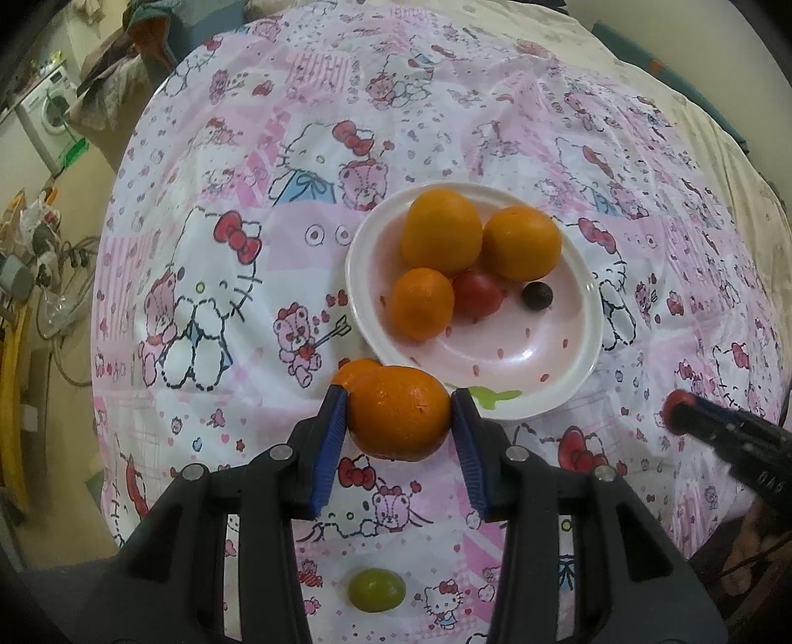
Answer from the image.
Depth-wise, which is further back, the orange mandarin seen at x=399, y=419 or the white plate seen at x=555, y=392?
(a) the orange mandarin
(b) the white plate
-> b
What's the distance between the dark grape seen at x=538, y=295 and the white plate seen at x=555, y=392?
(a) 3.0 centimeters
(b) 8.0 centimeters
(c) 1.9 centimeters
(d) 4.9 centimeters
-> b
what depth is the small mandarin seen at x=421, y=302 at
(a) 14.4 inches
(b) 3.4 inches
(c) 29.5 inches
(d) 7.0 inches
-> d
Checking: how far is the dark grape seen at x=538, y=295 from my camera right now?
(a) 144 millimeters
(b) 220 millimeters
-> b
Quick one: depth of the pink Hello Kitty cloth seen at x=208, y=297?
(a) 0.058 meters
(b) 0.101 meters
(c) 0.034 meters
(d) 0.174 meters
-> d
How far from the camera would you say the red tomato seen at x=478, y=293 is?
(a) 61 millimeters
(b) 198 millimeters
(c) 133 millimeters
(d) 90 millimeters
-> b
